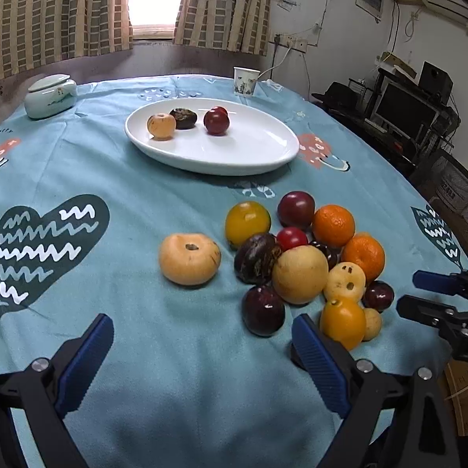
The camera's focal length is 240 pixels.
Straight-line distance, the paper cup seen at (246, 80) to the tan round fruit seen at (189, 258) in cm? Leave out the unit.
58.6
check: width of the tan round fruit seen at (189, 258) < 3 centimeters? (yes/no)
no
Work out whether the pale lidded ceramic jar seen at (51, 96) or the tan round fruit seen at (189, 258) is the more distant one.
pale lidded ceramic jar
Measure the straight-line distance from the white oval plate seen at (252, 153) to the pale lidded ceramic jar seen at (51, 96). [cm] Leave out the unit.
44.9
